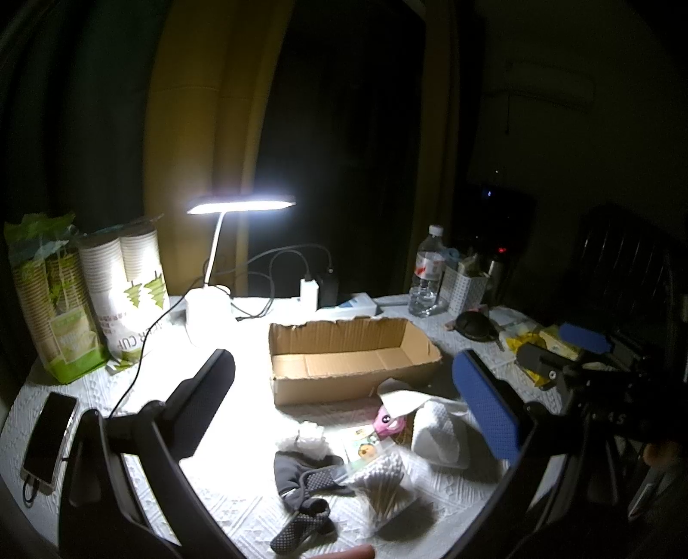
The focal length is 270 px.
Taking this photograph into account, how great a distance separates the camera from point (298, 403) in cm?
34.8

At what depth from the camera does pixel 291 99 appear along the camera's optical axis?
0.653 m

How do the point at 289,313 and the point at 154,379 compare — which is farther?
the point at 289,313

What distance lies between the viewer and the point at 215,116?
1.497 ft

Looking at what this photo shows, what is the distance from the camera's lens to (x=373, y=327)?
1.557 ft

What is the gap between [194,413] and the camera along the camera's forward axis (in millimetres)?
69

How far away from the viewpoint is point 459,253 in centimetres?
65.2

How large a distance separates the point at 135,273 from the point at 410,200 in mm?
1036

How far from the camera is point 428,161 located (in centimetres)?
104.3

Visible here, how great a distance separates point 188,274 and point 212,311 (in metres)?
0.182

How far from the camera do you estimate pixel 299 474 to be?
9.16 inches

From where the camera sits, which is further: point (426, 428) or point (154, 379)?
point (154, 379)

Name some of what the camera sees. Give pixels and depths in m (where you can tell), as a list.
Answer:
- lit desk lamp (240, 202): 0.296 m
- empty cardboard box (344, 358): 0.456 m
- phone (47, 439)
- dark grey sock (305, 477): 0.230 m
- white folded cloth (437, 430): 0.246 m
- pink toy (388, 424): 0.301 m

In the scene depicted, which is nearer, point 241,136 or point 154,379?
point 154,379

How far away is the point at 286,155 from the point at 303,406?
0.659 meters

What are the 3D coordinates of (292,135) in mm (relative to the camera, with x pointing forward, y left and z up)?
(692, 149, 422)

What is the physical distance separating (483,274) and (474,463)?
1.651 feet

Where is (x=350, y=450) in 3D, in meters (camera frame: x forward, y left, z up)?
(0.264, -0.010, -0.206)
